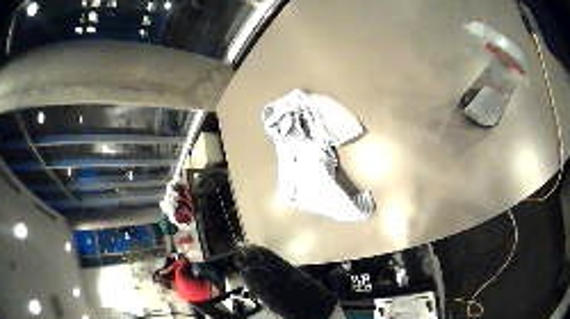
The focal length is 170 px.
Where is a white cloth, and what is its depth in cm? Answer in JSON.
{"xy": [306, 124], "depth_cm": 47.7}
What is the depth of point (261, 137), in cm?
68.8
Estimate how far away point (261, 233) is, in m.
0.713
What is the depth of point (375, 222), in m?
0.378
